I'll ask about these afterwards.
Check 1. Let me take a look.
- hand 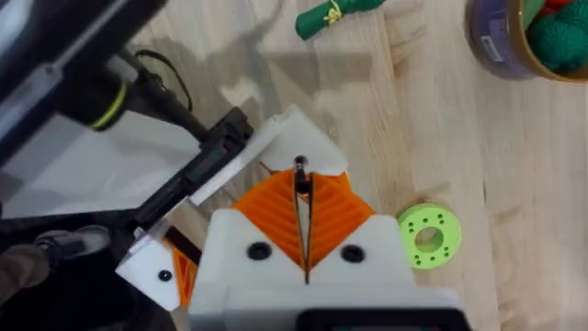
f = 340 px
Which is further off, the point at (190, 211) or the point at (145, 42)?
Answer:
point at (190, 211)
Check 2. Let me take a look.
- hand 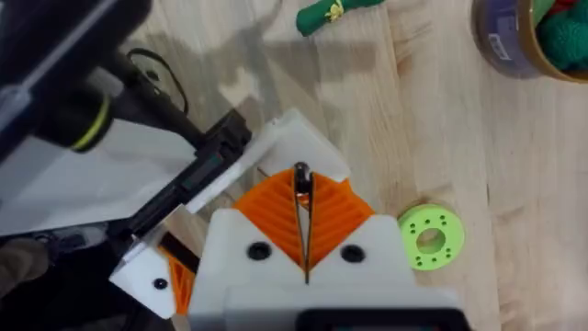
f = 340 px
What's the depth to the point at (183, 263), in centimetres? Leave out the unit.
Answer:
24.6
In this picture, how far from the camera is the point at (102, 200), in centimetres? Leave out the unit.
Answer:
16.0
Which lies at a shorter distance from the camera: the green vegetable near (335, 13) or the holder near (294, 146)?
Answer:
holder
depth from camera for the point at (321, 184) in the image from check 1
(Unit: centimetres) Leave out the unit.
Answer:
18.0
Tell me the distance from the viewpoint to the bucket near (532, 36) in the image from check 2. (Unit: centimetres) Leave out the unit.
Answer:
28.2
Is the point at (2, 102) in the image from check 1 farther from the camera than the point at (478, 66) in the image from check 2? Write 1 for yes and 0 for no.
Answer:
0
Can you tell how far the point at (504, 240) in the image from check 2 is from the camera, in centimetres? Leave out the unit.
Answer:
45.1
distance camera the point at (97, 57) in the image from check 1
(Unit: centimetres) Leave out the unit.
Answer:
8.2
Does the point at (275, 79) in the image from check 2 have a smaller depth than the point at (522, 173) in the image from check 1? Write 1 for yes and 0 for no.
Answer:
1
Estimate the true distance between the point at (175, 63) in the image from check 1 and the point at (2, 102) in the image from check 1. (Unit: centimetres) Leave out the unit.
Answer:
31.1
